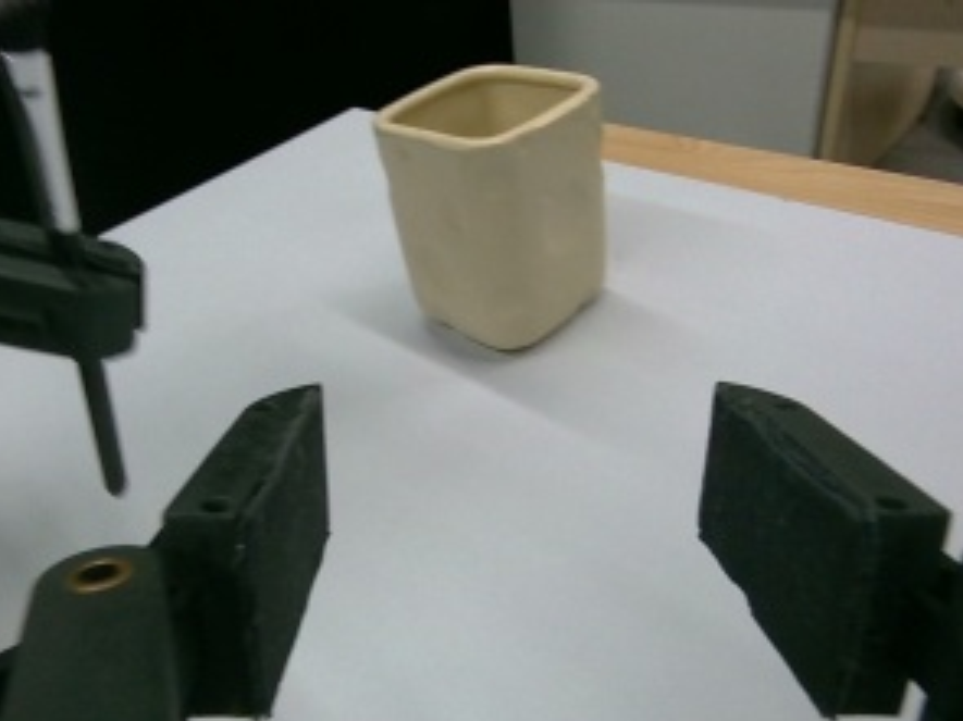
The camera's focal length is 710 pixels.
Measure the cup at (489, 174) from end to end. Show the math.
Actual span ~ 13.5 cm
Edge pixels: (484, 66), (497, 346)
Span in pixels = sqrt((497 - 484)**2 + (346 - 66)**2) = 280 px
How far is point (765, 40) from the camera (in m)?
1.32
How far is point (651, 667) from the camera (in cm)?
21.7
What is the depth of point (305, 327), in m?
0.39
